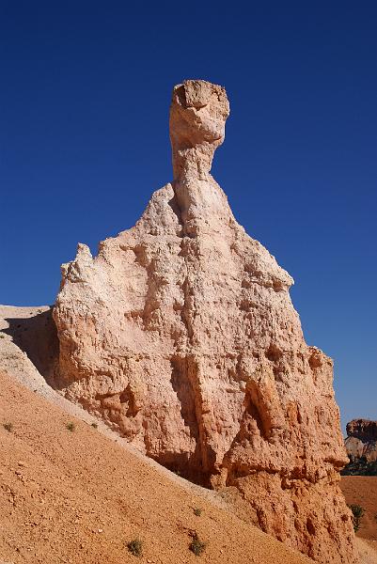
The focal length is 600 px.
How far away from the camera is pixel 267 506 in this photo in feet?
60.8

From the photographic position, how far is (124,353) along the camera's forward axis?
19.2m

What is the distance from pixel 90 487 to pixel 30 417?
106 inches

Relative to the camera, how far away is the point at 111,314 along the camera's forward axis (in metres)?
19.8

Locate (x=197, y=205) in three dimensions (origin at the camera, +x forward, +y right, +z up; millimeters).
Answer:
(22906, 361, 2945)

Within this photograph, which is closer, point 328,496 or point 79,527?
point 79,527

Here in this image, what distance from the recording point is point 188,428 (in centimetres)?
1936

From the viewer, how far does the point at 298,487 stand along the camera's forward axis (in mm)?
19609

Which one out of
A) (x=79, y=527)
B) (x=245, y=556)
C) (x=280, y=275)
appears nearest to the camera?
(x=79, y=527)

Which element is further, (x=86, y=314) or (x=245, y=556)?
(x=86, y=314)

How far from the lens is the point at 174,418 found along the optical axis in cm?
1928

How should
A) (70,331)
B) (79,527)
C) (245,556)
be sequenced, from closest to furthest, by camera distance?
(79,527), (245,556), (70,331)

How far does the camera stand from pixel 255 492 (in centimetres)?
1870

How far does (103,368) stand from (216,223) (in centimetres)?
773

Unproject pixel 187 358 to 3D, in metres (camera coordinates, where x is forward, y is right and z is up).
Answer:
(20.00, -0.03, -2.57)

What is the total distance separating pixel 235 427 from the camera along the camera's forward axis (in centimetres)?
1956

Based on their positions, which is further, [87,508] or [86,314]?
[86,314]

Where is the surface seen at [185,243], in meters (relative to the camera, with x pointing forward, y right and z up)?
(22.08, -0.10, 1.41)

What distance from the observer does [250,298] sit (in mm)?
21438

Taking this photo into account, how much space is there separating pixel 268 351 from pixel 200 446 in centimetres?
408

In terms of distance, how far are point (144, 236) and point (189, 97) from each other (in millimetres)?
6164

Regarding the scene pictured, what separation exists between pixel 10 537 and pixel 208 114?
720 inches

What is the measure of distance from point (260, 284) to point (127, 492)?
990 centimetres
